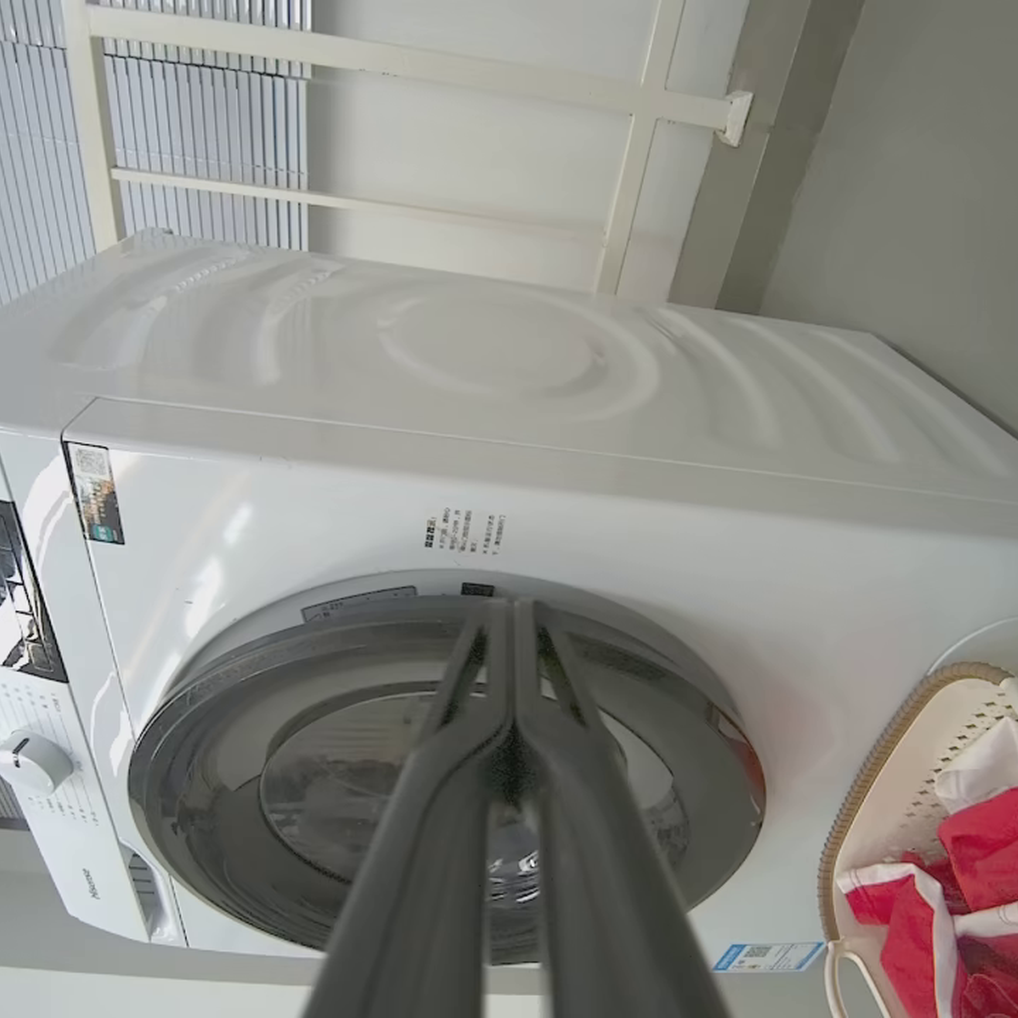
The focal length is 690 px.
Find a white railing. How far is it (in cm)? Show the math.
Location: (639, 101)
Endpoints: (79, 146), (651, 146)
Size in pixels = 651 - 79 = 572 px
Actual size ≈ 90.4 cm
Depth = focal length · actual size / size in pixels = 690 · 90.4 / 572 = 109.0 cm
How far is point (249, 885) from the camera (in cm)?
62.5
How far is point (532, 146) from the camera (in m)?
1.234
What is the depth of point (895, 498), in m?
0.469
